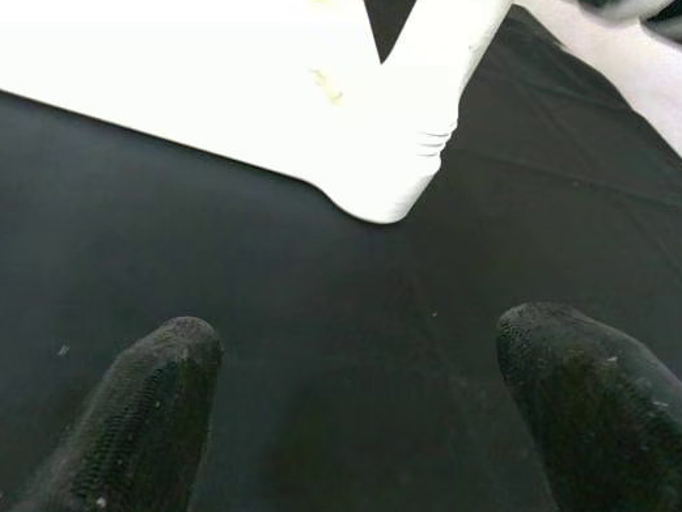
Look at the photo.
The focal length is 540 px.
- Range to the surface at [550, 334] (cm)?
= 8.9
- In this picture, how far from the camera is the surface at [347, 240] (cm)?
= 30.9
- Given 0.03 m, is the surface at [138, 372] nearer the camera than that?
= no
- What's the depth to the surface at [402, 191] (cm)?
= 30.7
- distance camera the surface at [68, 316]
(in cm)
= 20.8
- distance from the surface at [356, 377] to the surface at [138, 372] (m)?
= 0.179
